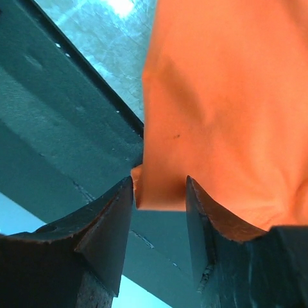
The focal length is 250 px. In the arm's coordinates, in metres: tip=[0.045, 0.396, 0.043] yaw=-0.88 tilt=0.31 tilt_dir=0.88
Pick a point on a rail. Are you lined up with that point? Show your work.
Rail: pixel (53, 128)
Spot straight below the gripper: (160, 173)
Offset right in the image ~ -0.066 m
Offset up in the image ~ 0.025 m
Image right, in the arm's axes = (cos(yaw), sin(yaw)) = (cos(-0.88), sin(-0.88)) = (0.637, -0.771)
Image up, in the arm's axes = (-sin(yaw), cos(yaw)) = (0.771, 0.637)
Move = offset right * image right + offset up * image up = -0.066 * (0.637, -0.771) + 0.025 * (0.771, 0.637) = (-0.023, 0.067) m
New position = tip + move = (0.045, 0.396) + (-0.023, 0.067) = (0.022, 0.463) m
Length of the move = sqrt((-0.023)**2 + 0.067**2) = 0.071 m
Lined up (within 0.02 m)? 0.071 >= 0.02, so no
